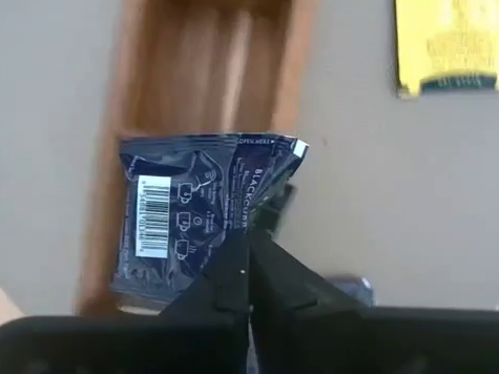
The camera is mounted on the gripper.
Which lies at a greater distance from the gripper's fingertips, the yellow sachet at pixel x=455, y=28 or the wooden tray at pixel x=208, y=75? The yellow sachet.
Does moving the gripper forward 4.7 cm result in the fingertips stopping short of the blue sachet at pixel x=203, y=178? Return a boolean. False
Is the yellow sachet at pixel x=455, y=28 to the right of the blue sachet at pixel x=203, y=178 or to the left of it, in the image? Right.
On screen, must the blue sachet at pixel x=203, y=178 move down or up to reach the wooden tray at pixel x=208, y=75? Up.
